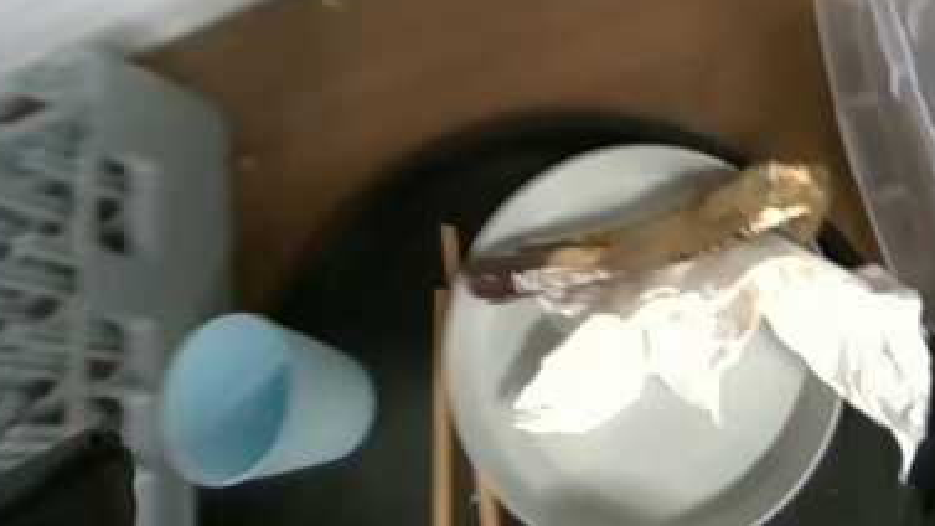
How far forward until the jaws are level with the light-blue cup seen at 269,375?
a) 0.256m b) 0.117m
a
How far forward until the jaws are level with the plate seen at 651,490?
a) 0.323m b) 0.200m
b
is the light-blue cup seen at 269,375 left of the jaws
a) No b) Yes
b
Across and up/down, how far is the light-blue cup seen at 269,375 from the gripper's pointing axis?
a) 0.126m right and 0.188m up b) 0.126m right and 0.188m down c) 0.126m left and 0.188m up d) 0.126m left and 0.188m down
d
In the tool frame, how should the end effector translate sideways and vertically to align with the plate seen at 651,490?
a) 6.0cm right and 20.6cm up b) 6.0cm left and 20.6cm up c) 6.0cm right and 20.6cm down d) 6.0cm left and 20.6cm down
c
